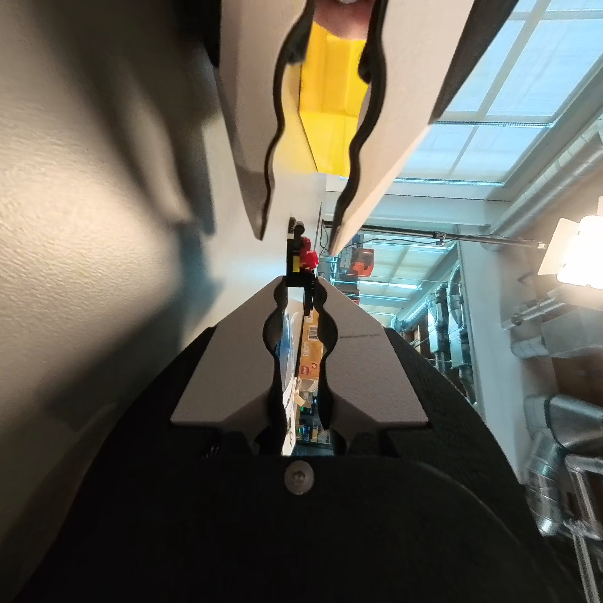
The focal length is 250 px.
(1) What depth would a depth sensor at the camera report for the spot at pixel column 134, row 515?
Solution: 45 millimeters
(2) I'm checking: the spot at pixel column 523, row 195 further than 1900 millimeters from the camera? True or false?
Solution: True
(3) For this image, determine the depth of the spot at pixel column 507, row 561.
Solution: 40 millimeters
